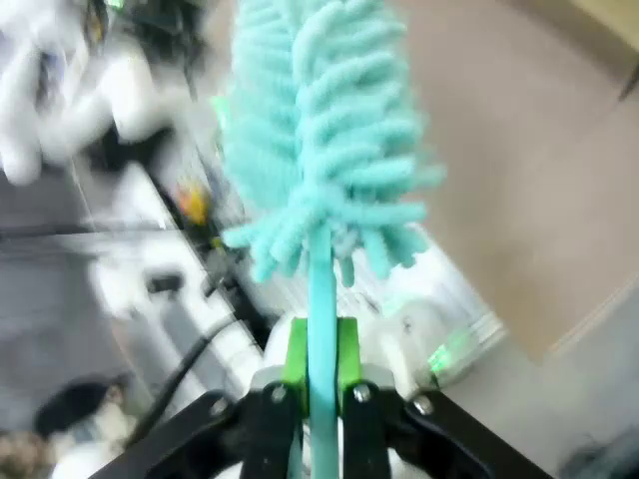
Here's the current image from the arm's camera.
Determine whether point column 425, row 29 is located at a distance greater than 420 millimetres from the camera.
Yep.
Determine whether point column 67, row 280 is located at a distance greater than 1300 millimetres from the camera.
Yep.
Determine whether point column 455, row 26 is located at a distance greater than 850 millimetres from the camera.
Nope.
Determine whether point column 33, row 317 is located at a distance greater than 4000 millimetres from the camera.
Nope.
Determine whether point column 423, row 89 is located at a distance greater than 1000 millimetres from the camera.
Nope.
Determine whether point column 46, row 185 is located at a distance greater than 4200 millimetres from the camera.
Nope.
